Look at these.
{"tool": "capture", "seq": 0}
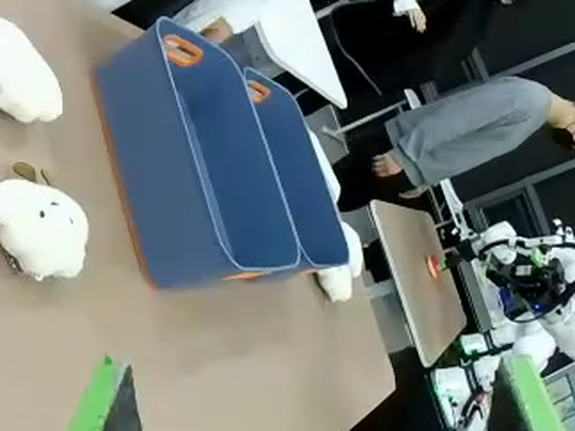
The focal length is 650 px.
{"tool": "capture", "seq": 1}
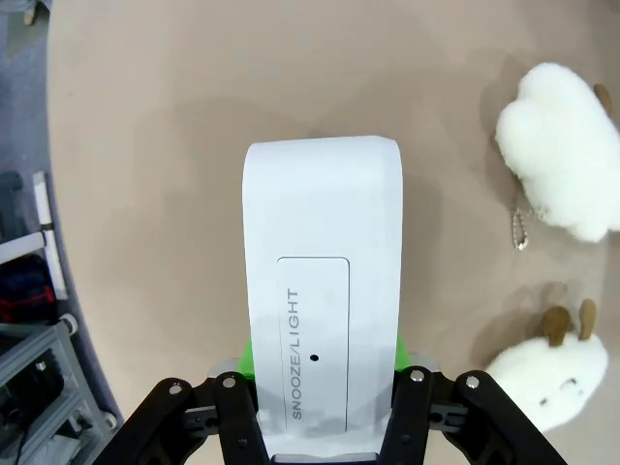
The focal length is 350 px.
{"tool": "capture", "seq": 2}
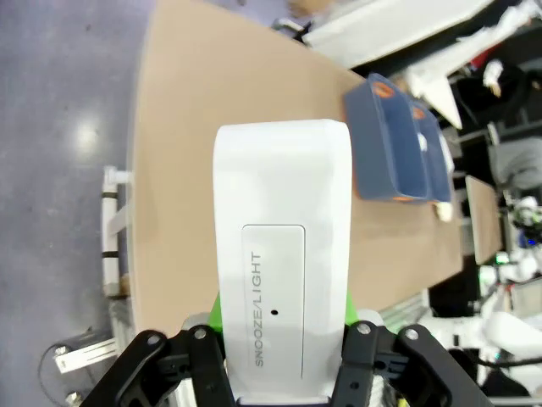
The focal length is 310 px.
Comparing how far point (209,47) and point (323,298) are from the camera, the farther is point (209,47).
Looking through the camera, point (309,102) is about 59 centimeters away.
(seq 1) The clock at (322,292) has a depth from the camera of 10 centimeters.
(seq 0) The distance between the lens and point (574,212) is 467 centimeters.
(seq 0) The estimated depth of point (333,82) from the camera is 184 centimeters.
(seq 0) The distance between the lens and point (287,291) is 93 centimeters.
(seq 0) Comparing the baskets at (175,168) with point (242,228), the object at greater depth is point (242,228).
